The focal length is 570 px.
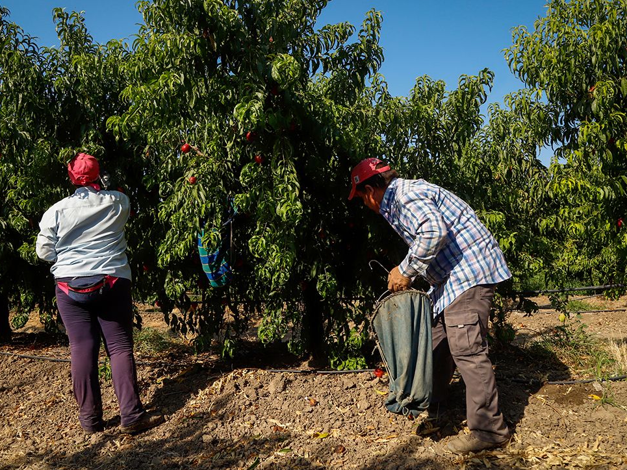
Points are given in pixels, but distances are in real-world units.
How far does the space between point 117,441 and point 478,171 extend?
309 centimetres

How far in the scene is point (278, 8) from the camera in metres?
3.80

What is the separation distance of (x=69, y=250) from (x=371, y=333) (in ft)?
9.01

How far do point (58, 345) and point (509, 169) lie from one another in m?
5.29

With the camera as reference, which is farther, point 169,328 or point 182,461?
point 169,328

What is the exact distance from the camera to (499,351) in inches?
207

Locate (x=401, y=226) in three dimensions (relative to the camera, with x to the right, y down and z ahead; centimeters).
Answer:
(50, -5, 328)

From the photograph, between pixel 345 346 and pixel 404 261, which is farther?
pixel 345 346

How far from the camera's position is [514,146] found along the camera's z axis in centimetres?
447

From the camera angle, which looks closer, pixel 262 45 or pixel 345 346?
pixel 262 45

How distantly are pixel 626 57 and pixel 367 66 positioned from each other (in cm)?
201

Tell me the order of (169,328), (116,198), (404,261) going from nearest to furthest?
1. (404,261)
2. (116,198)
3. (169,328)

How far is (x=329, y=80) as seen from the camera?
4.10m

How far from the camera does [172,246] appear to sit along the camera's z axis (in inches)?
152

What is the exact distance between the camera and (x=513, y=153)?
4.46m

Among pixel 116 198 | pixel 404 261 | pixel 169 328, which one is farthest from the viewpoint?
pixel 169 328

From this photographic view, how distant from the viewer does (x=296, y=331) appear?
15.5ft

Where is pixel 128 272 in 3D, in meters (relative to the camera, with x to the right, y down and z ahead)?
(-1.25, 0.26, 3.82)

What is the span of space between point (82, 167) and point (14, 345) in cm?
408

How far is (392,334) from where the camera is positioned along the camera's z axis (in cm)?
328

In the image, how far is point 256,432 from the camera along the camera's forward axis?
3.58m

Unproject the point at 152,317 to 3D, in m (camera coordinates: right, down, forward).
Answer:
(-2.46, 1.26, 8.68)

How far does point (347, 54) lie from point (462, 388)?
2.49 metres
